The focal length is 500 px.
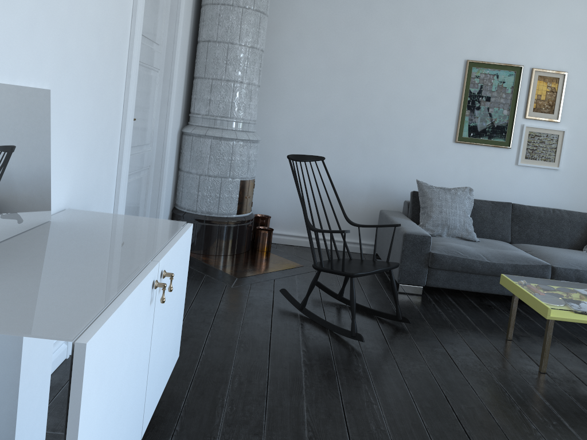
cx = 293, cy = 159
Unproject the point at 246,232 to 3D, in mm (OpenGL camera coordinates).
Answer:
(-420, -658, -4542)

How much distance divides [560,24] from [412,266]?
115 inches

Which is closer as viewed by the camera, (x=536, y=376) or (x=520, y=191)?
(x=536, y=376)

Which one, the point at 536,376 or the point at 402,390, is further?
the point at 536,376

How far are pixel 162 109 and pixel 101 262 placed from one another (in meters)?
5.48

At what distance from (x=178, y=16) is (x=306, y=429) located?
2.95 meters

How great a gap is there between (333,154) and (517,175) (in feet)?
6.08

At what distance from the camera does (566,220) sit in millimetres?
4667

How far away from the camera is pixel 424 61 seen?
4.94 metres

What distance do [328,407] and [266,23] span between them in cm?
329

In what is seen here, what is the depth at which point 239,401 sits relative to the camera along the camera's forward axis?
7.18 ft

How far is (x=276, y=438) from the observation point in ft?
6.45

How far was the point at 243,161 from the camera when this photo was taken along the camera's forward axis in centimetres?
441

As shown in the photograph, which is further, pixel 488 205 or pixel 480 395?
pixel 488 205

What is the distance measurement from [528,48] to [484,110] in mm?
737

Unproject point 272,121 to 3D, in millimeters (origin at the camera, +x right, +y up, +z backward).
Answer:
(-211, 375, -4958)

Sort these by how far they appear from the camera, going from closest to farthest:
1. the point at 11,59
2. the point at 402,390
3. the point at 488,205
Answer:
the point at 11,59
the point at 402,390
the point at 488,205

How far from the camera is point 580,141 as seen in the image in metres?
5.02

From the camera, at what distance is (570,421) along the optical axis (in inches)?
92.4

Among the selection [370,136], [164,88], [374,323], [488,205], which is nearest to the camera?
[374,323]

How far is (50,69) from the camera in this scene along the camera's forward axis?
1.92m

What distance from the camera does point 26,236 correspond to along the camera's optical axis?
829 cm

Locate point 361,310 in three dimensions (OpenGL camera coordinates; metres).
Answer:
(0.47, -1.03, -3.46)
